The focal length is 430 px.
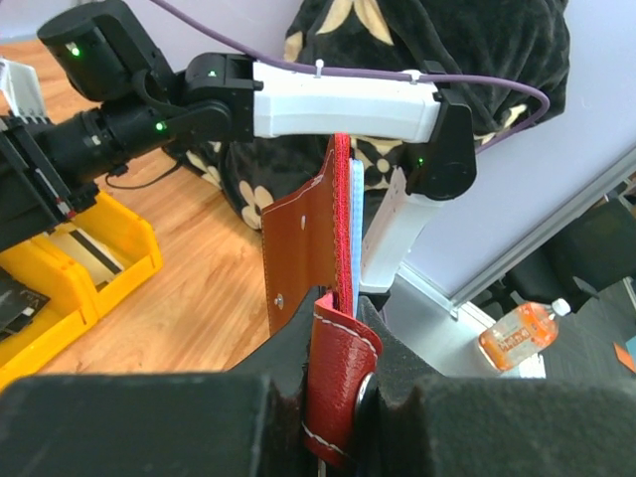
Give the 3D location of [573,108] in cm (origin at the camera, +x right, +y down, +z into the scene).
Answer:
(44.6, -22.7, 71.8)

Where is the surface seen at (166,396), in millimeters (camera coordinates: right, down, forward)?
(-12, 12, 34)

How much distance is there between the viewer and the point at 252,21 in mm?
824

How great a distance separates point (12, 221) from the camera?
0.397m

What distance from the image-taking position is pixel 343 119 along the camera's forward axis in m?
0.410

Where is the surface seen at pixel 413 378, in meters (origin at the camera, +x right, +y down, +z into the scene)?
(0.016, 0.024, 0.072)

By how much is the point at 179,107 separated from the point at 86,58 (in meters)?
0.074

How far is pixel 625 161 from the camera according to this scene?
2.379ft

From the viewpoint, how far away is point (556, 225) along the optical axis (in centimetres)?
82.6

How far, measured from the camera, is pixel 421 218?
20.25 inches

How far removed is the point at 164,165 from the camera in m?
0.793

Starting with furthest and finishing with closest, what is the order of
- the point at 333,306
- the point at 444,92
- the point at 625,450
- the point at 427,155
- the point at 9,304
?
the point at 9,304 > the point at 427,155 > the point at 444,92 > the point at 333,306 > the point at 625,450

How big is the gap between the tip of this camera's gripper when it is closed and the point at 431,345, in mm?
772

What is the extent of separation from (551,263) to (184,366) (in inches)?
100.13

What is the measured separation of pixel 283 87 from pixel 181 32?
0.620 meters

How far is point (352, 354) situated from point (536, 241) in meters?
0.897

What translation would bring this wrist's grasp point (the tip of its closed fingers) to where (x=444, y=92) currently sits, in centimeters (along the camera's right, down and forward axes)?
(11.4, -16.2, 26.2)

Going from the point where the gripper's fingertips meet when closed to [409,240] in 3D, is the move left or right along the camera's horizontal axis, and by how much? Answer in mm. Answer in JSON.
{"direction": "right", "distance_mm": 110}

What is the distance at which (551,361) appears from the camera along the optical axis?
2.807 m

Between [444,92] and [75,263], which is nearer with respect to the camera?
[444,92]

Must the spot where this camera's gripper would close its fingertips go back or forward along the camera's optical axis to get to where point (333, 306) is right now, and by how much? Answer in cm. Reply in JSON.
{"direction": "back", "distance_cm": 3.6}

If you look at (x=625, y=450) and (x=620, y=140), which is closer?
(x=625, y=450)

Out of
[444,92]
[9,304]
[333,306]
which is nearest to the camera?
[333,306]

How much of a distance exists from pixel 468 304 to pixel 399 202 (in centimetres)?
61.4

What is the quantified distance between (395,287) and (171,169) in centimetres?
50.6

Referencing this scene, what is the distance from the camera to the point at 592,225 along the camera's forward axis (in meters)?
2.505
